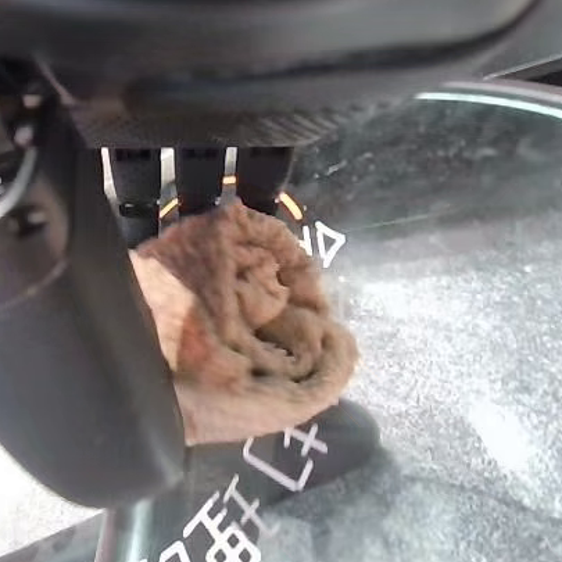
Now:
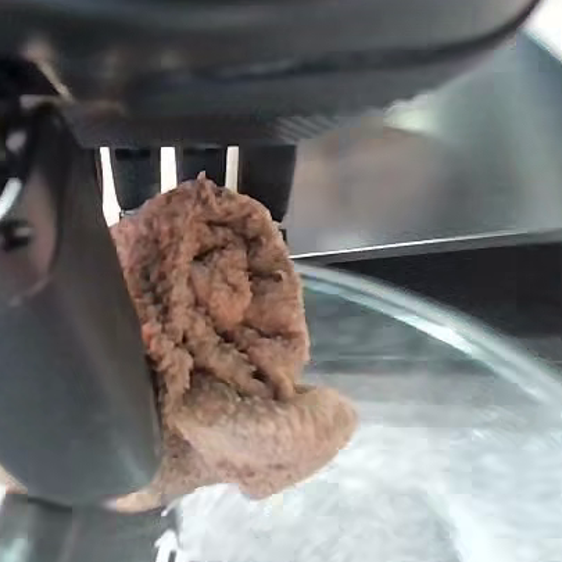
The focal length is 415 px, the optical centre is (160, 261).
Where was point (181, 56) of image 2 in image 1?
on the gripper
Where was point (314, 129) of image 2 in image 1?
on the gripper
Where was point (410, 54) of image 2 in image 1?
on the gripper
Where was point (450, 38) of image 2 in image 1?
on the gripper
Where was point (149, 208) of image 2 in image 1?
moved
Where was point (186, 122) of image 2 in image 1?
on the gripper
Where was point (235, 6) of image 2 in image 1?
on the gripper
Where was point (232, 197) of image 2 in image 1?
moved
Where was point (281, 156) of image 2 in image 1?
on the gripper
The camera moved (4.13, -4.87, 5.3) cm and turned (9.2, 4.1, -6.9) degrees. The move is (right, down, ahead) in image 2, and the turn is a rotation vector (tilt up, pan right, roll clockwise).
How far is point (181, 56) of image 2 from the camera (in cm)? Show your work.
Match in image 1: it moves with the camera, so can't triangulate
Depth ≈ 5.0 cm
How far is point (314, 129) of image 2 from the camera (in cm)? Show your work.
Match in image 1: it moves with the camera, so can't triangulate
Depth ≈ 7.0 cm
